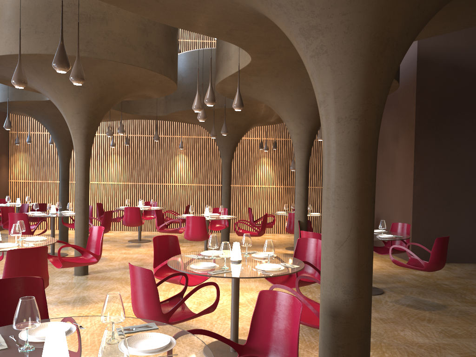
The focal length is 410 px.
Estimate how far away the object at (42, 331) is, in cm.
260.4
